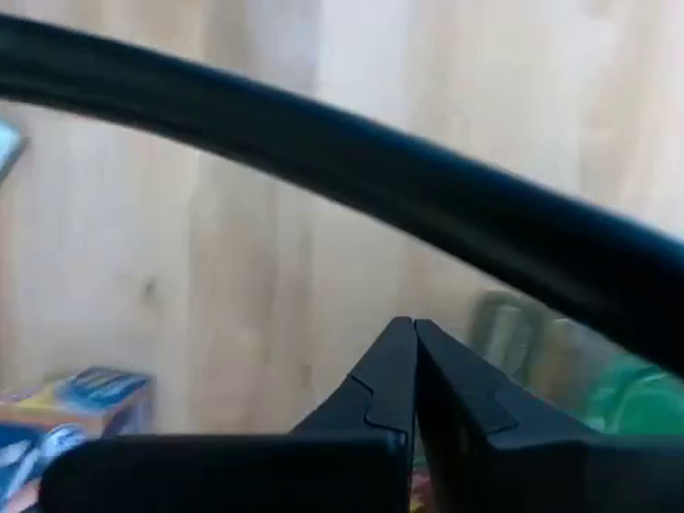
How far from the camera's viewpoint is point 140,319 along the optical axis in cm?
26.2

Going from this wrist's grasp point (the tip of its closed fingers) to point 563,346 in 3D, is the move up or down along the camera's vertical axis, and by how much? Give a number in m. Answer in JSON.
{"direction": "down", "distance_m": 0.025}

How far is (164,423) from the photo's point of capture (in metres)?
0.265

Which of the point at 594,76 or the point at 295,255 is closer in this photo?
the point at 594,76

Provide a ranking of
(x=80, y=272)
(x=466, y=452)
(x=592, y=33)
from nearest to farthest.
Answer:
(x=466, y=452) → (x=592, y=33) → (x=80, y=272)

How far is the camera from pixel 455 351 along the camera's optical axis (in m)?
0.084

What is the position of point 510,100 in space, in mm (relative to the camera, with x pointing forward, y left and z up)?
(214, -80, 74)

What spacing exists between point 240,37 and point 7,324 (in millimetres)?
203

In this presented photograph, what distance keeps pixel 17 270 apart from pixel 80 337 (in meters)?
0.049

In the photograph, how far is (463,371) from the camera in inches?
2.96

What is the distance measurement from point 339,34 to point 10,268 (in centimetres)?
21.5

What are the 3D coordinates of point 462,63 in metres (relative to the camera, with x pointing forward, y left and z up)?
(0.213, -0.057, 0.091)

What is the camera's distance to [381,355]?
82mm

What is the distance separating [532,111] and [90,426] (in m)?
0.246

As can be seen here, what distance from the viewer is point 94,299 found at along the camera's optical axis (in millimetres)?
261

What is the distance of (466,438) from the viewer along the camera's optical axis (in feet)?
0.207

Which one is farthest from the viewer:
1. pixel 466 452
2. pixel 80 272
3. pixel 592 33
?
pixel 80 272

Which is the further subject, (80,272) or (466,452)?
(80,272)

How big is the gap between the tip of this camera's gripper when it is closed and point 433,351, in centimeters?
2.4

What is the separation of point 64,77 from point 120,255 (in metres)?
0.214

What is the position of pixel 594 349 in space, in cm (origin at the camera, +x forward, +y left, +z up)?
(21.6, -12.3, -4.5)

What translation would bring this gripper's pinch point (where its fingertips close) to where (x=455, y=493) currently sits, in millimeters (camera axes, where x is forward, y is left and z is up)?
(-39, 0, -17)

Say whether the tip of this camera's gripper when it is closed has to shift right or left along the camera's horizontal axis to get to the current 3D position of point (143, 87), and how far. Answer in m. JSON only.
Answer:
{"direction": "left", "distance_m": 0.044}

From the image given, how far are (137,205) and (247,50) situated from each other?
10.5cm

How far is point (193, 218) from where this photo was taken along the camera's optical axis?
26.0cm

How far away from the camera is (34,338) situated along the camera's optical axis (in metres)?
0.262

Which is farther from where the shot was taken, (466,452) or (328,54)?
(328,54)
